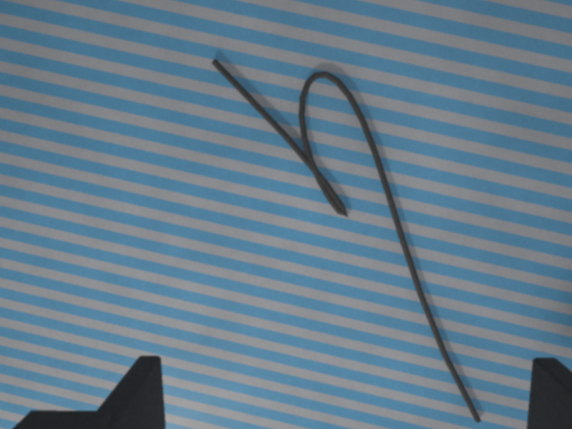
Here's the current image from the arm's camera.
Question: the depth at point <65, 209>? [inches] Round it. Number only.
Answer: 9

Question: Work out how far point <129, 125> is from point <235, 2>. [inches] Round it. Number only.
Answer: 3

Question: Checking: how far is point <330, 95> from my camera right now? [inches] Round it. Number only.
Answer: 8

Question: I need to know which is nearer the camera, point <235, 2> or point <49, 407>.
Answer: point <235, 2>

